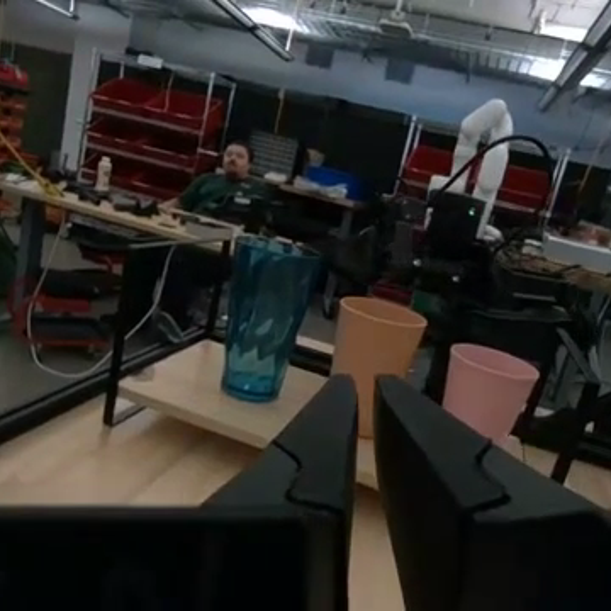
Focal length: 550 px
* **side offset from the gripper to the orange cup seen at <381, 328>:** right by 41 mm
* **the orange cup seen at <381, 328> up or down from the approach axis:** down
